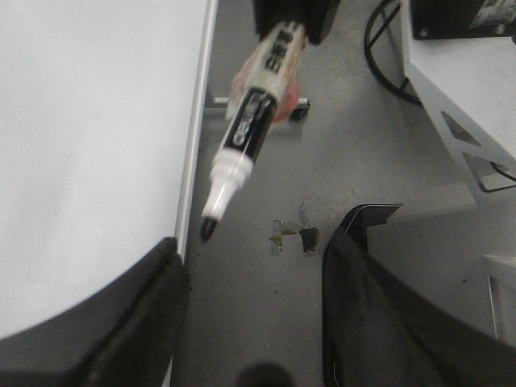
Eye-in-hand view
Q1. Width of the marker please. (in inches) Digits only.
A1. 0.5

